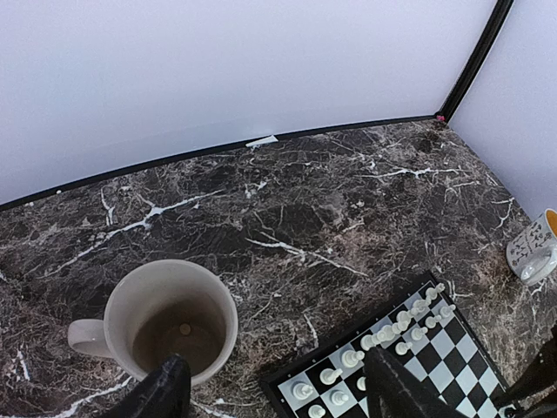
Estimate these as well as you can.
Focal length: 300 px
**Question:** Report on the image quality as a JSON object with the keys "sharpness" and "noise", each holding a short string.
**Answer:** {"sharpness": "somewhat soft", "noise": "visible grain"}

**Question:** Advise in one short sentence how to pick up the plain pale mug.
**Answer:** Grip it by its handle or rim and keep it upright as you lift.

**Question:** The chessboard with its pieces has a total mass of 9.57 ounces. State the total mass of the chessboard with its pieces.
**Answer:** 9.57 ounces

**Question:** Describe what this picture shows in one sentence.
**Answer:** A dark marble-patterned surface with white veins holds a plain pale mug, a chessboard with white pieces on it and a patterned cup at the right edge, with pale panels behind and dark gripper parts at the bottom.

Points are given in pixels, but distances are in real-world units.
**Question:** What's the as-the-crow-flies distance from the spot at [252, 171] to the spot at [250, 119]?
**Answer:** 10.1 cm

